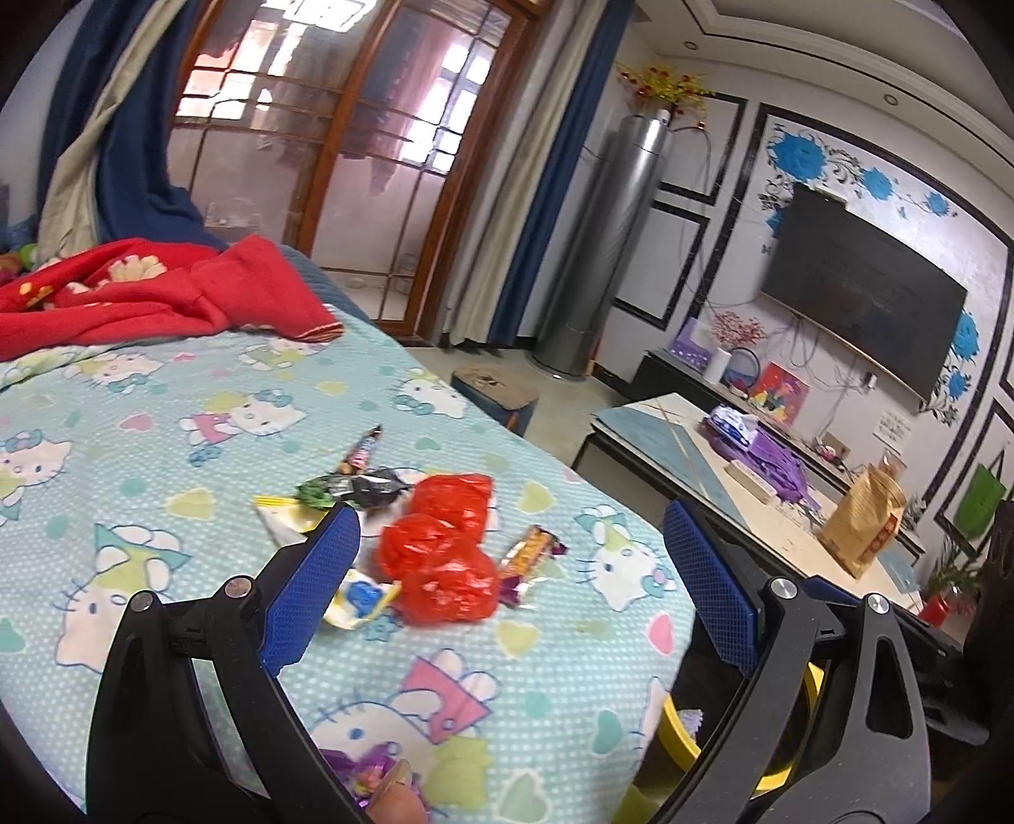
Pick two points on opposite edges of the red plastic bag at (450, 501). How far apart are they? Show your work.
Real size ≈ 5.1 cm
Edge pixels: (413, 492), (487, 510)
Size in the image = √((487 − 413)² + (510 − 492)²) = 76 px
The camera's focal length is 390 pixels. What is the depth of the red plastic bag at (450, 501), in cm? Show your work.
Depth = focal length × real size ÷ size in the image = 390 × 5.1 ÷ 76 = 26.2 cm
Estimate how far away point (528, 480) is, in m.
0.363
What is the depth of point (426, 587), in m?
0.188
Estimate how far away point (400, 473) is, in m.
0.319
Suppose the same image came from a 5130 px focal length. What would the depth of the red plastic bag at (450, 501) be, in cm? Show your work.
Depth = focal length × real size ÷ size in the image = 5130 × 5.1 ÷ 76 = 344.2 cm
